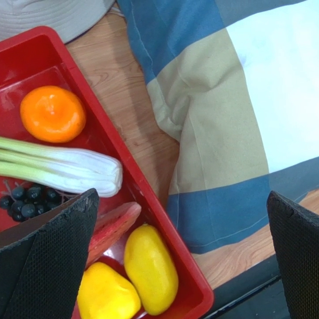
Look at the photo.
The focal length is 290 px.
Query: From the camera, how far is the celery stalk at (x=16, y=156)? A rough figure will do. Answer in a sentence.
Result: As far as I can tell, the celery stalk at (x=16, y=156) is 40 centimetres from the camera.
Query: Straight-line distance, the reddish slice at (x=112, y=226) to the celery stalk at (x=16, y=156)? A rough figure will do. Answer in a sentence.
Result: As the crow flies, the reddish slice at (x=112, y=226) to the celery stalk at (x=16, y=156) is 16 centimetres.
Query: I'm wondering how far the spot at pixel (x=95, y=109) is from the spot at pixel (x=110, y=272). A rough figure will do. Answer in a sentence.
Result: The spot at pixel (x=95, y=109) lies at a distance from the spot at pixel (x=110, y=272) of about 21 centimetres.
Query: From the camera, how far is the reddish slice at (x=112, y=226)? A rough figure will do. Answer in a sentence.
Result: Along the camera's viewing axis, the reddish slice at (x=112, y=226) is 37 centimetres out.
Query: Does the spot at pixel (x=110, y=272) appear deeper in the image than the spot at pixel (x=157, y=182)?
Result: No.
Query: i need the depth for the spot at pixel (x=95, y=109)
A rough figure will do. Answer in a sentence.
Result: The estimated depth of the spot at pixel (x=95, y=109) from the camera is 39 centimetres.
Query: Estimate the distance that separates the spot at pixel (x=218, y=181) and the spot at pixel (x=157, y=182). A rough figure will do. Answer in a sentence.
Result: The segment joining the spot at pixel (x=218, y=181) and the spot at pixel (x=157, y=182) has a length of 12 centimetres.
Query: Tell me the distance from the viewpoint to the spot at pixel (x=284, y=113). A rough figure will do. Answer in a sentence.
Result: The camera sees the spot at pixel (x=284, y=113) at a depth of 35 centimetres.
